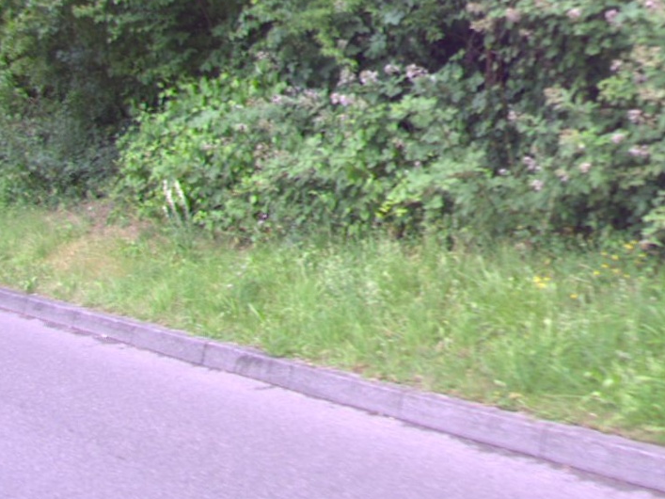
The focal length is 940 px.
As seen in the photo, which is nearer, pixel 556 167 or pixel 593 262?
pixel 593 262

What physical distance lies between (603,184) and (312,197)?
3.10 m

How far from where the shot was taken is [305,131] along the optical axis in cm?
896

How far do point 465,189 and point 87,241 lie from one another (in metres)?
5.75

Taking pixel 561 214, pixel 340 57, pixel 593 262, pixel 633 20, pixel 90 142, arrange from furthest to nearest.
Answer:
pixel 90 142 > pixel 340 57 > pixel 561 214 > pixel 593 262 > pixel 633 20

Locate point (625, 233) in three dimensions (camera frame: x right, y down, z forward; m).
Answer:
(1.93, -0.07, 6.06)

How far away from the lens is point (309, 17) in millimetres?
8402

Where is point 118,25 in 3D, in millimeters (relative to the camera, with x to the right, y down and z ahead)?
(-2267, -2368, 10715)

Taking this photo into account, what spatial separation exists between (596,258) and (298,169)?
2.53m

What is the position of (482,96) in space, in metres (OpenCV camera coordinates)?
(1.21, -1.19, 7.53)

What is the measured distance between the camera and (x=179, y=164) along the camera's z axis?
977cm

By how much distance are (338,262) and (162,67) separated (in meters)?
4.46

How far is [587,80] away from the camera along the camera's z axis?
6371 millimetres

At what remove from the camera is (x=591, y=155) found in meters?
6.03

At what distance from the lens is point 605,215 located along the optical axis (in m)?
6.13

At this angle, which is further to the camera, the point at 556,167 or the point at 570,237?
the point at 556,167

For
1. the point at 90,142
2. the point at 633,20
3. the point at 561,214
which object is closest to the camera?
the point at 633,20

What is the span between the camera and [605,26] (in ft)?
19.2

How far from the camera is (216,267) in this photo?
8350 millimetres

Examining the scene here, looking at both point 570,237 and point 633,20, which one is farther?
point 570,237

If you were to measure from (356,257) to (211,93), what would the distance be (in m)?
3.15

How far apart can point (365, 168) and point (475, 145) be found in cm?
96

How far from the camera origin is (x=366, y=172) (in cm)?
774
